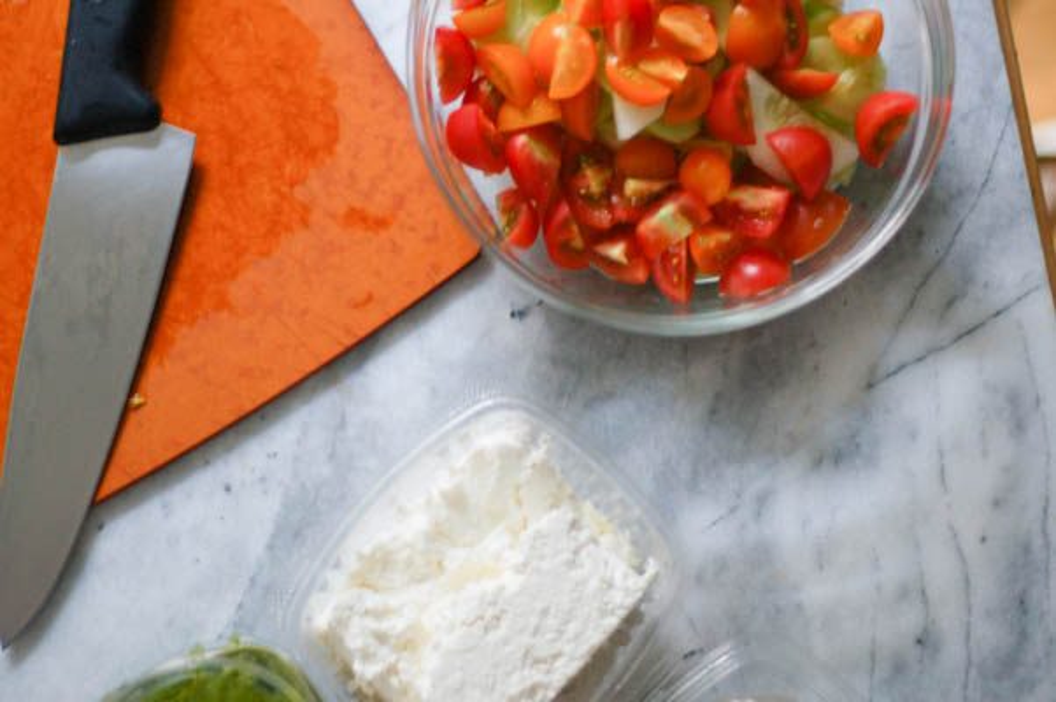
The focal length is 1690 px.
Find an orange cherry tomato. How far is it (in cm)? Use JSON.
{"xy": [507, 72], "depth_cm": 58.4}
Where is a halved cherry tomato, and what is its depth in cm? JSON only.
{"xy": [670, 222], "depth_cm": 59.3}
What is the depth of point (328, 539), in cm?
64.2
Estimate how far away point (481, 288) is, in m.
0.66
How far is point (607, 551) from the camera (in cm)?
60.5
